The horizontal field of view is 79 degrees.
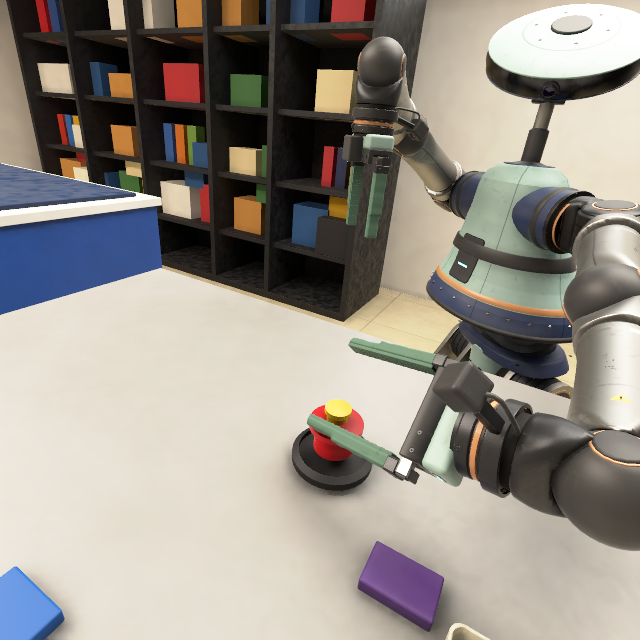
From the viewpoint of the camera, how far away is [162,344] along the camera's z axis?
0.623 metres

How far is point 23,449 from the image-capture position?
41.1 cm

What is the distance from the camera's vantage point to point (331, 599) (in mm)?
305

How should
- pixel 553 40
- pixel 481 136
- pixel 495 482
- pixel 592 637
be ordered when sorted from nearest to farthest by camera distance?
1. pixel 495 482
2. pixel 592 637
3. pixel 553 40
4. pixel 481 136

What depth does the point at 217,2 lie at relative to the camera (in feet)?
8.647

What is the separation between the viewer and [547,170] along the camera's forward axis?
77.0cm

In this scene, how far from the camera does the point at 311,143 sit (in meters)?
3.118

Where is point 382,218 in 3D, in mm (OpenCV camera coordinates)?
(487, -791, 3019)

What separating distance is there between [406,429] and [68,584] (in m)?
0.365

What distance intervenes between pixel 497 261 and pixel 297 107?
252.1 cm

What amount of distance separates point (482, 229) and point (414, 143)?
9.25 inches

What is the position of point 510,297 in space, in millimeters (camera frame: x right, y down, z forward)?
(397, -47, 808)

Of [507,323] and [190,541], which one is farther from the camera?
[507,323]

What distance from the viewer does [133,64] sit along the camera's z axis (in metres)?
3.033

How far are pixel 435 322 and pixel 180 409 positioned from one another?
278.5 cm

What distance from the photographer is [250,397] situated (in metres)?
0.522

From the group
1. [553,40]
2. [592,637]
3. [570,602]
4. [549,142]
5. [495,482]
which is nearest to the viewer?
[495,482]

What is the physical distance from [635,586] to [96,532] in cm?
46.9

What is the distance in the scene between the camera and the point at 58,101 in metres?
4.016

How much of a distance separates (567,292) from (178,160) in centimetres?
359.9

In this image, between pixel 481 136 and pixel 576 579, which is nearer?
pixel 576 579

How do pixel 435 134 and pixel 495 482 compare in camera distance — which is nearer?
pixel 495 482

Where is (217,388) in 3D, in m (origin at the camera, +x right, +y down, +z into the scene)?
(-0.141, 0.094, 0.533)
